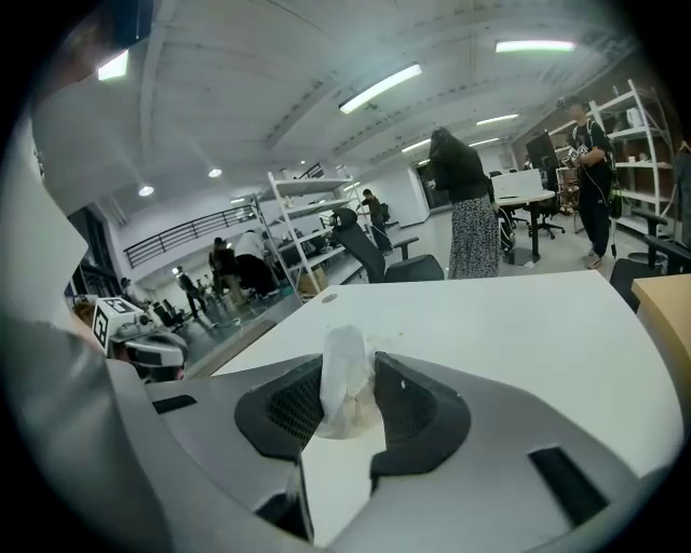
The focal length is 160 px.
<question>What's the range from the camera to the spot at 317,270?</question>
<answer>2293 mm.</answer>
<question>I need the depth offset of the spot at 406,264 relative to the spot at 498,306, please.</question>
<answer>755 mm.</answer>
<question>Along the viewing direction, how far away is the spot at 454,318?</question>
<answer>252 mm.</answer>
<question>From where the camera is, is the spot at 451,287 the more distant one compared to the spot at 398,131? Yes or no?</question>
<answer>No.</answer>
